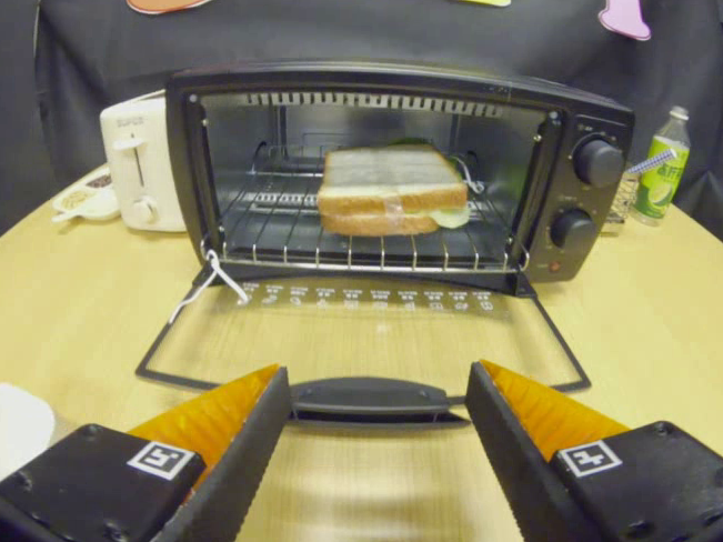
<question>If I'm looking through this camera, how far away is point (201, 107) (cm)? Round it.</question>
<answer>Point (201, 107) sits about 19 centimetres away.</answer>
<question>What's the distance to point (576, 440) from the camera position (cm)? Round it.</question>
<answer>The camera is 8 centimetres from point (576, 440).</answer>
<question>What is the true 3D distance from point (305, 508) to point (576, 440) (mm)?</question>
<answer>It comes to 131 millimetres.</answer>
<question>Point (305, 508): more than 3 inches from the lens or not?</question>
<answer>yes</answer>
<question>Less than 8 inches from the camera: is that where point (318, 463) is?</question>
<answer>yes</answer>
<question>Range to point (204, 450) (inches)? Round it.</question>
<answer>Its depth is about 3 inches.</answer>
